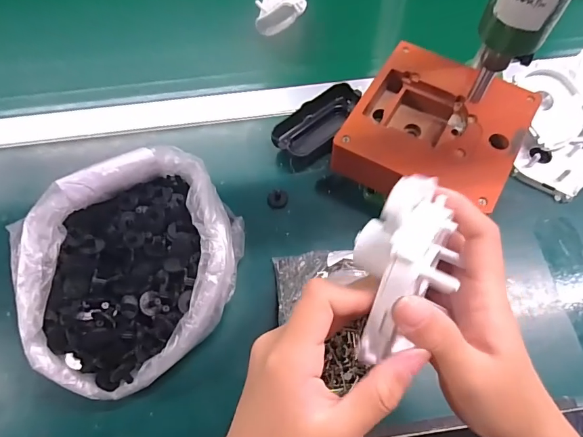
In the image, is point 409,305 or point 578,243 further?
point 578,243

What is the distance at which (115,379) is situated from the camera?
1.042ft

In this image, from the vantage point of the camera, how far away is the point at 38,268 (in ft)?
1.05

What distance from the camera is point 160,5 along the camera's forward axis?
1704 millimetres

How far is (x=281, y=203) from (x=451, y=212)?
9.27 inches

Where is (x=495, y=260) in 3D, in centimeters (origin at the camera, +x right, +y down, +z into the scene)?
(10.2, 2.2, 19.9)

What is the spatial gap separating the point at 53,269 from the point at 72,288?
0.97 inches

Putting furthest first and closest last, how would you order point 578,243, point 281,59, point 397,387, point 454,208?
point 281,59 → point 578,243 → point 454,208 → point 397,387

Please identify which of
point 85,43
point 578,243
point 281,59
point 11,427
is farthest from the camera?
point 85,43

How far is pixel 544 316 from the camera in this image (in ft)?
1.19

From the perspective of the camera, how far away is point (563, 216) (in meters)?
0.41

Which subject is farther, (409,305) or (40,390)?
(40,390)

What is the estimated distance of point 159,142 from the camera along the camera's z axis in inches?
17.86

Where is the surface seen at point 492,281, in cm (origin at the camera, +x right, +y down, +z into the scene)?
(10.0, 3.2, 19.6)

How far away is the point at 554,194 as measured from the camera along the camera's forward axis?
416mm

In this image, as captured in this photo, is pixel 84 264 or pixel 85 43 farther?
pixel 85 43

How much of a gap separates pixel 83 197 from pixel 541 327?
0.41 meters

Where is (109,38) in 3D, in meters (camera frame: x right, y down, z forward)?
(-0.707, -0.694, 1.655)

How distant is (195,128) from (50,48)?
147.0cm

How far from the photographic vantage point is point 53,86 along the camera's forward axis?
1696 millimetres

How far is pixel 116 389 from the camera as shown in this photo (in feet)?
1.06

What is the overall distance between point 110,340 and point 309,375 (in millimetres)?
214

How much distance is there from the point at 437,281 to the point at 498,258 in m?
0.04
